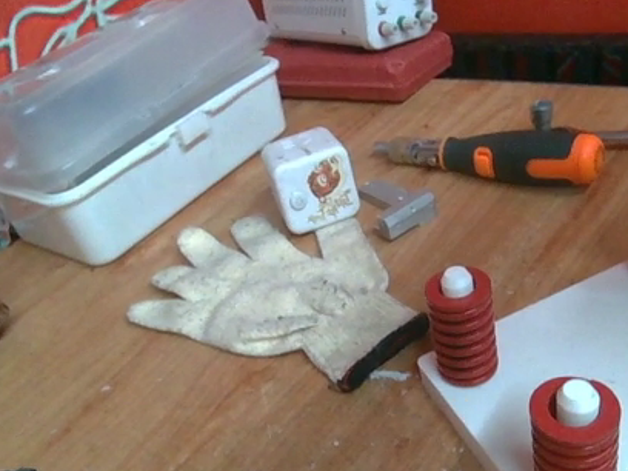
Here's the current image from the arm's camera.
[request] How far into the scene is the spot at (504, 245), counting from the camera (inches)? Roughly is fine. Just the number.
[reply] 15
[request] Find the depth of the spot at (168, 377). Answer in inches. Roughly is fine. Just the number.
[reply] 14
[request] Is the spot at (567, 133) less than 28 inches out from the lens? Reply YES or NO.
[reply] YES
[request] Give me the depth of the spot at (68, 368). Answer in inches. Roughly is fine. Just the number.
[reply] 15
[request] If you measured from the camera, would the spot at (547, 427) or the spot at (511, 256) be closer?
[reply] spot at (547, 427)
